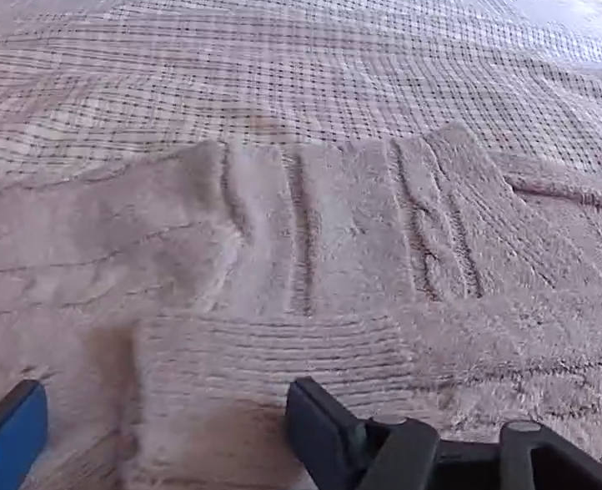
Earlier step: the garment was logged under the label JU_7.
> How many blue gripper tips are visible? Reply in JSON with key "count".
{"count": 1}
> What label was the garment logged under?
The garment was logged under the label JU_7.
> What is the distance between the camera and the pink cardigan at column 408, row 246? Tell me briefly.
About 9.6 inches.
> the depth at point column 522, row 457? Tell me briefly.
Approximately 3.6 inches.
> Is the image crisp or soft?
Somewhat soft and grainy
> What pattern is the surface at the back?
A small check or grid pattern
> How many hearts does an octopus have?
Three hearts
